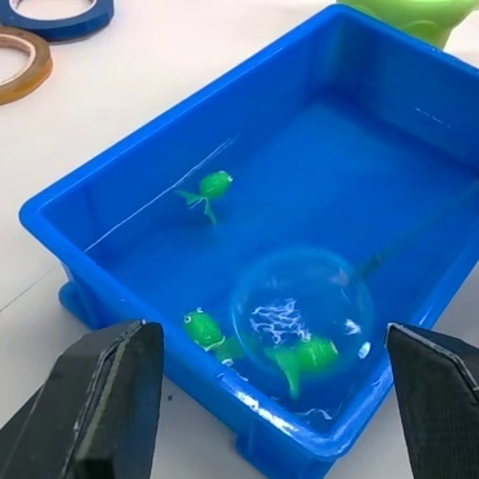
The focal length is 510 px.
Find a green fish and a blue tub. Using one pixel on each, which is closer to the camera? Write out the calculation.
Green fish: at (215, 184), depth: about 30.1 cm
Blue tub: at (350, 132), depth: about 34.4 cm
Compare the depths: 30.1 < 34.4
Closer to the camera: green fish
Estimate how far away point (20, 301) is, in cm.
26.8
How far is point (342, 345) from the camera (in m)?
0.250
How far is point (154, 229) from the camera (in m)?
0.290
